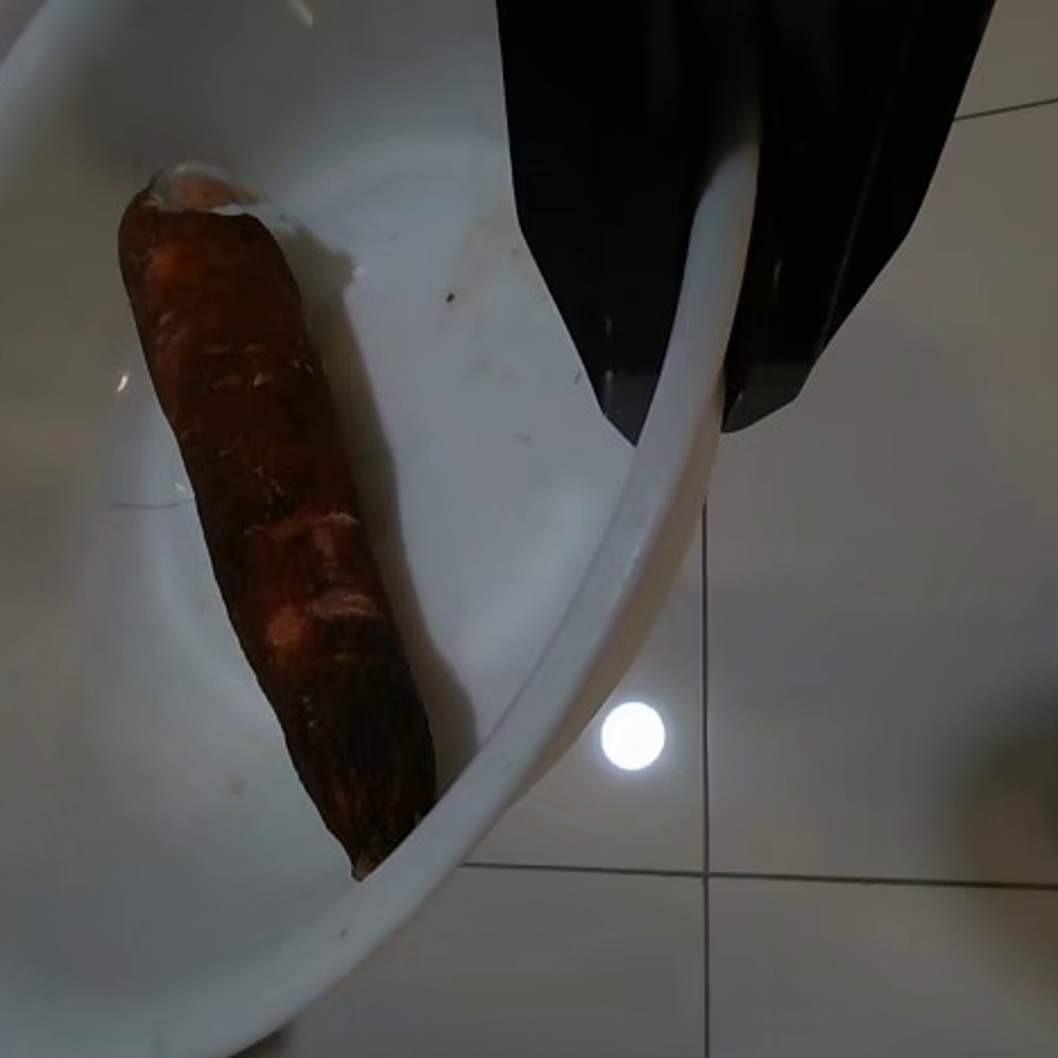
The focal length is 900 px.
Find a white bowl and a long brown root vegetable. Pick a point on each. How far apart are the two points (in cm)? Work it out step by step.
White bowl: pixel (116, 896), depth ≈ 12.8 cm
Long brown root vegetable: pixel (236, 374), depth ≈ 13.2 cm
Gap in the image plane ≈ 7.7 cm
Depth gap = 13.2 - 12.8 = 0.4 cm
Total distance = √(gap in the image plane² + depth gap²) = √(7.7² + 0.4²) = 7.7 cm
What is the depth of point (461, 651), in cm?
12.2
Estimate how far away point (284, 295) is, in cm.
14.2
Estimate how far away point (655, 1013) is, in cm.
58.2
